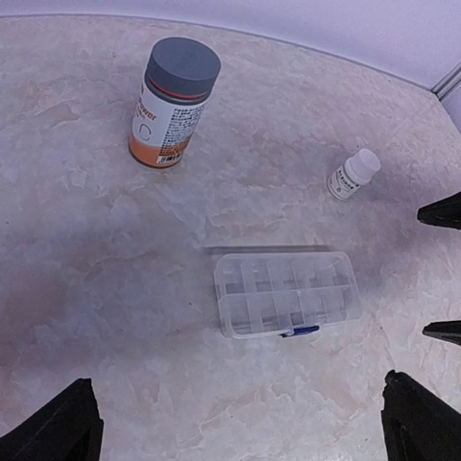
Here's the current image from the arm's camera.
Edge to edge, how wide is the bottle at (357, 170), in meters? I'd estimate 0.029 meters.
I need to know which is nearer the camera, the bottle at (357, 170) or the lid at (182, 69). The lid sits closer.
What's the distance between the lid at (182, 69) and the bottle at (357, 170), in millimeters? The distance is about 204 millimeters.
